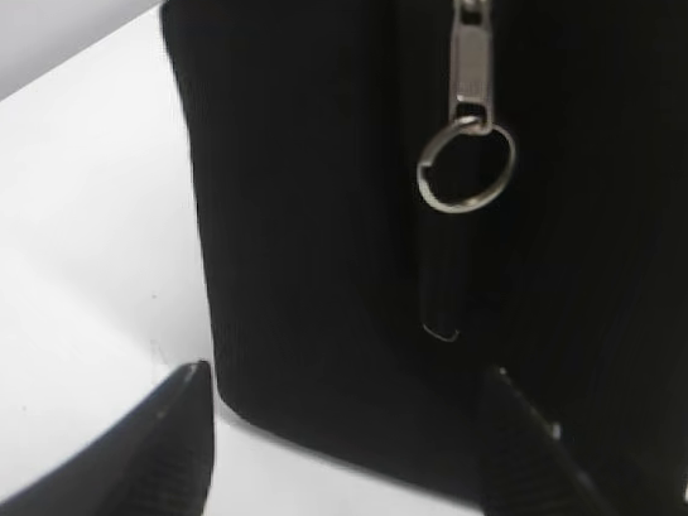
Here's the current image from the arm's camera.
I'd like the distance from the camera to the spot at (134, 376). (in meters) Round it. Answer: 0.19 meters
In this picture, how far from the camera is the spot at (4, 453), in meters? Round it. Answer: 0.18 meters
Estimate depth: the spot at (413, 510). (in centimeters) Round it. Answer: 16 centimeters
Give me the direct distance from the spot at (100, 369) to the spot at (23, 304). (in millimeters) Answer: 39 millimeters
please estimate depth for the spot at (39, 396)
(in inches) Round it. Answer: 7 inches
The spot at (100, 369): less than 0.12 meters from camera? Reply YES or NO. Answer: NO
